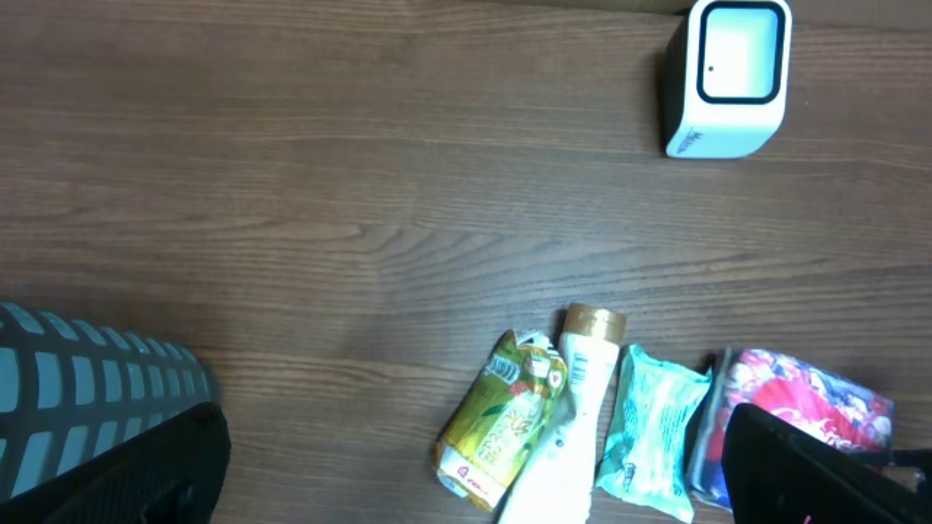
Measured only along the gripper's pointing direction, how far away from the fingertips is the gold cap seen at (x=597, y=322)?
Roughly 9.7 in.
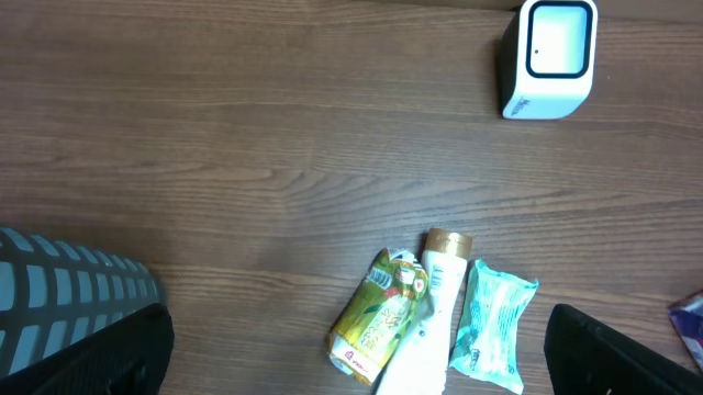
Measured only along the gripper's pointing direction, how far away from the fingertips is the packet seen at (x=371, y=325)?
Roughly 7.8 in.
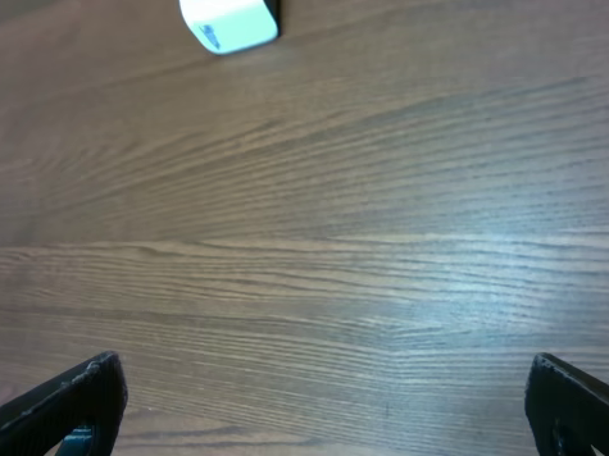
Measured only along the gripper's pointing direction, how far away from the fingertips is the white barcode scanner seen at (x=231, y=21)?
Roughly 15.6 in.
